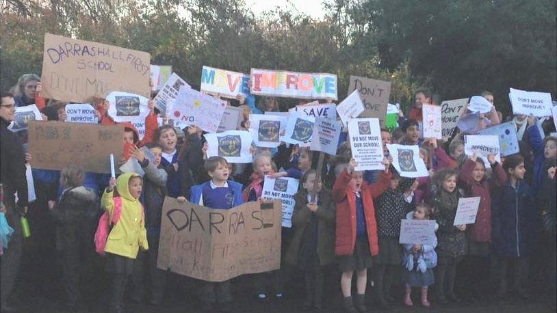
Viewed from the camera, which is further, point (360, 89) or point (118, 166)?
point (360, 89)

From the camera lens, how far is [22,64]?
57.3 feet

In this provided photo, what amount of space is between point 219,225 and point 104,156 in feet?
4.71

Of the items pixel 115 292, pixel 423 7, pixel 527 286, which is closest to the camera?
pixel 115 292

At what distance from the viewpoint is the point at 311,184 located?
934 centimetres

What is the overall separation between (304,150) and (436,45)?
460 inches

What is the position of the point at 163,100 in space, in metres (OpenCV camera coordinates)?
(-1.46, -0.72, 10.97)

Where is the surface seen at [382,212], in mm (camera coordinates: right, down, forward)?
(1128, 603, 9344)

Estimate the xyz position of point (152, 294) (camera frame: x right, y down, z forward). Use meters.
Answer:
(-1.35, 1.48, 9.27)

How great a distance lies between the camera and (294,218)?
9.26 m

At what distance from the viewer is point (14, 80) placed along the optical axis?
17.2 meters

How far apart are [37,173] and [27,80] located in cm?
133

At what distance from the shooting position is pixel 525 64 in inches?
765

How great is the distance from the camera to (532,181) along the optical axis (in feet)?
35.3

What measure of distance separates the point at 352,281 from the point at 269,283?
974mm

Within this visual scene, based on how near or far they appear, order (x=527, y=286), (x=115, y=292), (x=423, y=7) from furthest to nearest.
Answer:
(x=423, y=7)
(x=527, y=286)
(x=115, y=292)

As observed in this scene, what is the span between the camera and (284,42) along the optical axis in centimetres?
2062

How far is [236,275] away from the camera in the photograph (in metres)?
9.08

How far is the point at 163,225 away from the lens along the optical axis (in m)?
9.03

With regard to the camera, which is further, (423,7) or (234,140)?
(423,7)

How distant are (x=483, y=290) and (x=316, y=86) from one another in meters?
3.64

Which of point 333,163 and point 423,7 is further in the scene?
point 423,7

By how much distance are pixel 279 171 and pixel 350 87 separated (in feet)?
4.65
